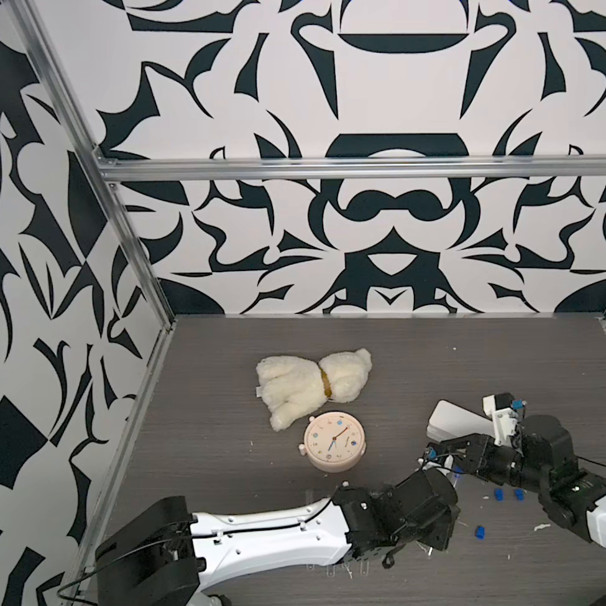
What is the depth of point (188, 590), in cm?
41.1
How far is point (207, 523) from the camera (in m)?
0.473
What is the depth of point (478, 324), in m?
1.257
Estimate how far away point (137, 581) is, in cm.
44.7
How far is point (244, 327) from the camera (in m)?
1.249
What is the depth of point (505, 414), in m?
0.779
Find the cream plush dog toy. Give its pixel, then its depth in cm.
(290, 387), 96.4 cm
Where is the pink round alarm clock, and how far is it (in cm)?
(334, 440), 96.7 cm
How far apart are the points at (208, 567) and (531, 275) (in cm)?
102.3
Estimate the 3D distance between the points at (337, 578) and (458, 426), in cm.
37.5
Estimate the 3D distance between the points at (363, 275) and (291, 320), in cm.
23.0
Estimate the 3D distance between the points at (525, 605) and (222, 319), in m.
0.963
